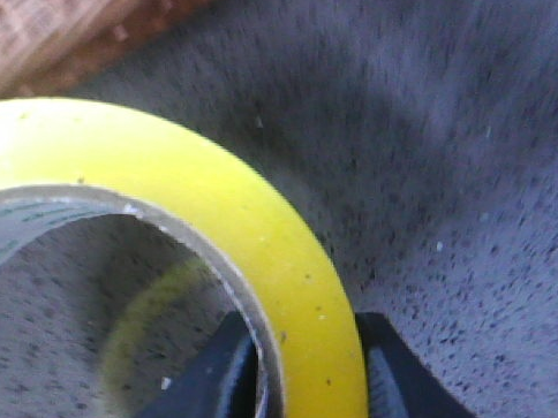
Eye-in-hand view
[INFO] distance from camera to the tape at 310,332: 94 mm
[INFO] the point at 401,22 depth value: 238 mm
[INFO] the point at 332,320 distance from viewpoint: 96 mm
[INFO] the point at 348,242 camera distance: 213 mm
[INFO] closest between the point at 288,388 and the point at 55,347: The point at 288,388
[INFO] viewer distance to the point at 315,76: 234 mm
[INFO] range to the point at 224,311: 210 mm
